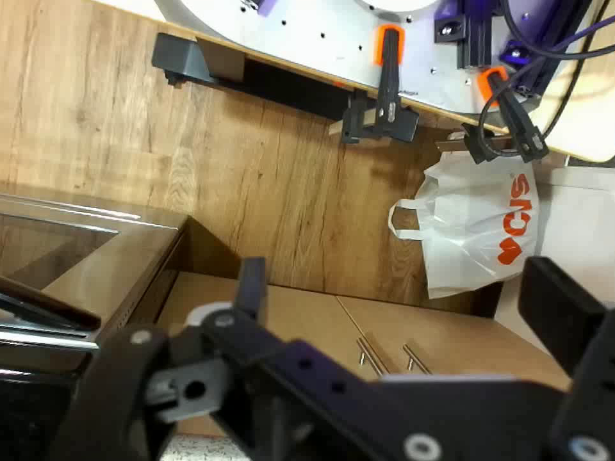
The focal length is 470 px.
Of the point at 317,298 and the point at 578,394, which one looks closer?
the point at 578,394

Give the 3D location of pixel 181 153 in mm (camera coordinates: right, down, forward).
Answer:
(-335, -204, 1252)

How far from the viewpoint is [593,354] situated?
0.096m

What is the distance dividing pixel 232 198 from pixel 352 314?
1.504 feet

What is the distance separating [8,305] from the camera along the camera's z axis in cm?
40.0

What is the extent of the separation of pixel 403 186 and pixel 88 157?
866 millimetres

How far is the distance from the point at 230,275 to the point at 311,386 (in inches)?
49.98

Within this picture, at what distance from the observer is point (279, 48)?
1.264 feet

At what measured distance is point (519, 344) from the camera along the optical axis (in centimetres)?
118.7

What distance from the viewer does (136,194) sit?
1.253 metres

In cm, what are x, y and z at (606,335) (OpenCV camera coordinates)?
(6.8, 2.4, 10.7)

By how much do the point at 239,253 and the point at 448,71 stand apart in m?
0.988

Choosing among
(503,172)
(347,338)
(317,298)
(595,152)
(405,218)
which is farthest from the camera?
(405,218)

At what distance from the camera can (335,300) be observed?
1.256 m

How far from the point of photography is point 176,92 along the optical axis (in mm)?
1219

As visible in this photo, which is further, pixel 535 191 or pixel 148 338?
pixel 535 191

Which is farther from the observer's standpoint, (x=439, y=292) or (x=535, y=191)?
(x=439, y=292)

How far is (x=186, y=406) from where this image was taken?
0.115m

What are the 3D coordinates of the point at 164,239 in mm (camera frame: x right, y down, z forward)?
(-293, 19, 962)

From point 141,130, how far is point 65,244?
449 millimetres

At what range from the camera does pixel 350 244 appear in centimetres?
138.1

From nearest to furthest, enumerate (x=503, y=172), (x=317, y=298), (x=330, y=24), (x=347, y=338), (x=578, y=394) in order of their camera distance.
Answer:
(x=578, y=394) < (x=330, y=24) < (x=347, y=338) < (x=503, y=172) < (x=317, y=298)

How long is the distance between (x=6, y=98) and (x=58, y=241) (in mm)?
506
